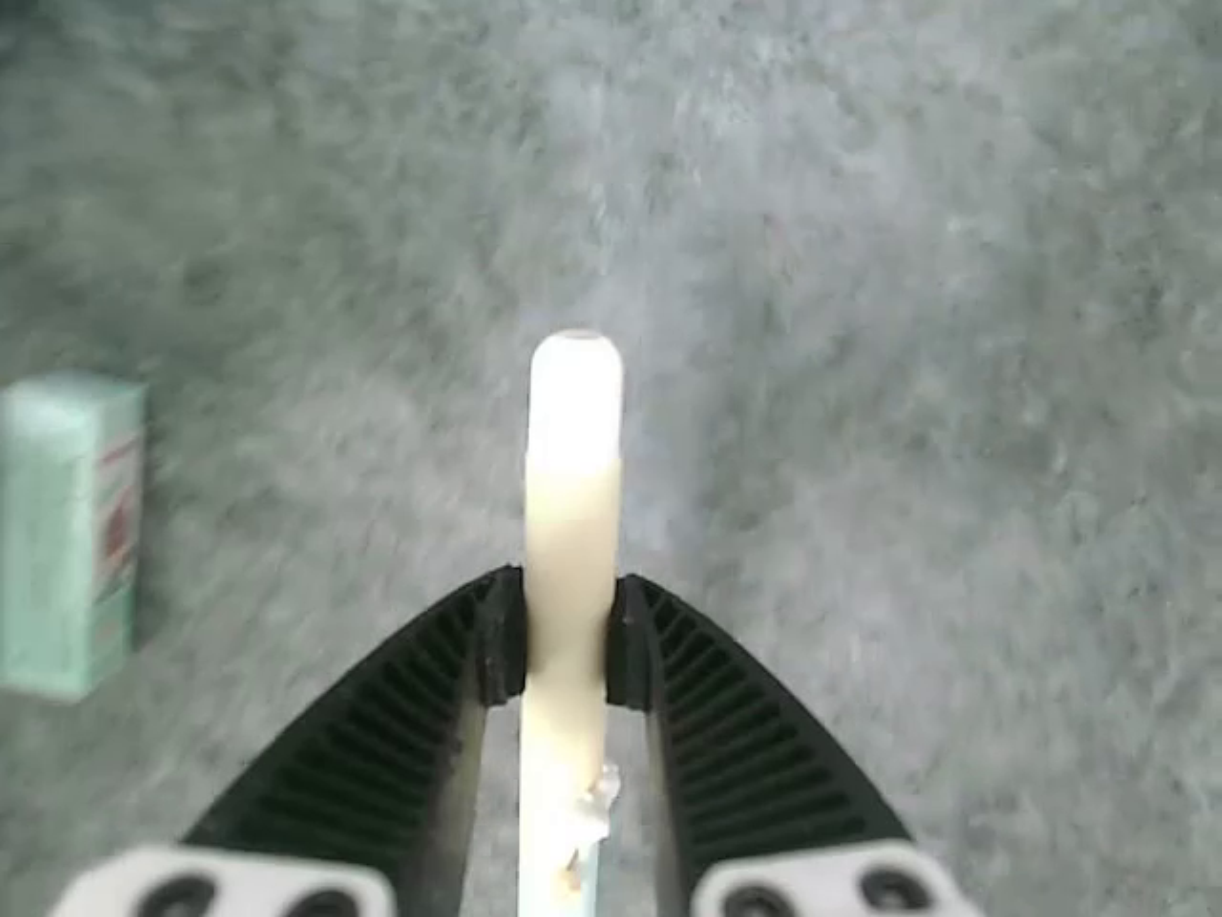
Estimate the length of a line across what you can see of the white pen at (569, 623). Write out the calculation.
Real size ≈ 1.1 cm
Edges: (527, 623), (605, 624)
Apparent size = √((605 − 527)² + (624 − 623)²) = 78 px
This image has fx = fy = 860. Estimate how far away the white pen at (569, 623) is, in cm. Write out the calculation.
Depth = focal length × real size ÷ apparent size = 860 × 1.1 ÷ 78 = 12.1 cm
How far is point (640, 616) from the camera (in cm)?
11.9
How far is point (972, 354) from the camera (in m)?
0.161
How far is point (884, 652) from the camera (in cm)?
18.0
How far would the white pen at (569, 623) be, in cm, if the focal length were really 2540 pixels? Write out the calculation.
Depth = focal length × real size ÷ apparent size = 2540 × 1.1 ÷ 78 = 35.8 cm
